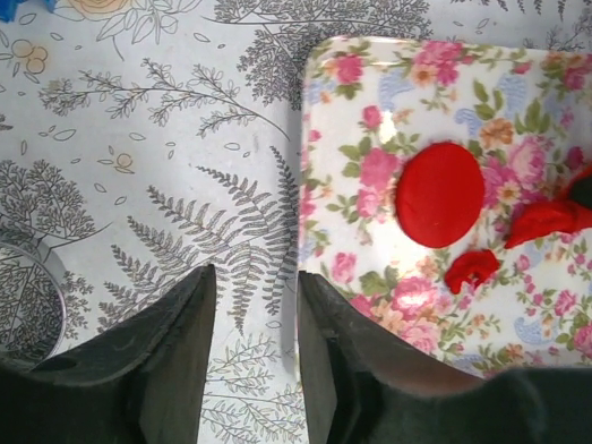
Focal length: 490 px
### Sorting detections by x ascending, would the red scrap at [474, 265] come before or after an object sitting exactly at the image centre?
after

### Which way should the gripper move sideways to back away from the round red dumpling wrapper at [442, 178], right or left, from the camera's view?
left

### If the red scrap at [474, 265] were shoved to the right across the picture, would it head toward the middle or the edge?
the edge

